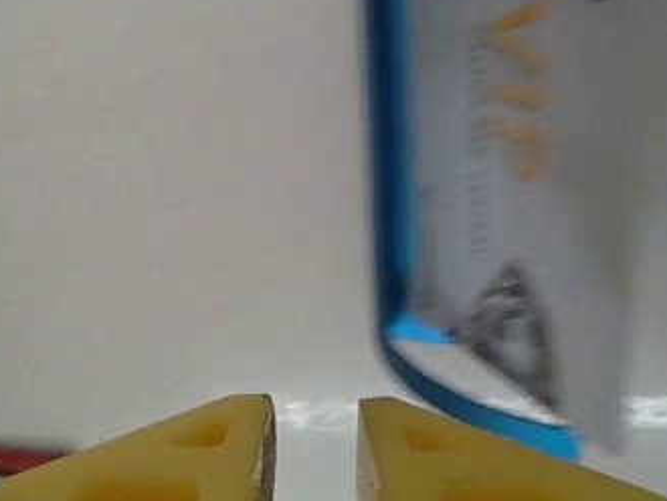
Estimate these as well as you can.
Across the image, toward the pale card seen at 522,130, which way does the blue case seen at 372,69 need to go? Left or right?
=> right
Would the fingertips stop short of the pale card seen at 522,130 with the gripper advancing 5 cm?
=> No.
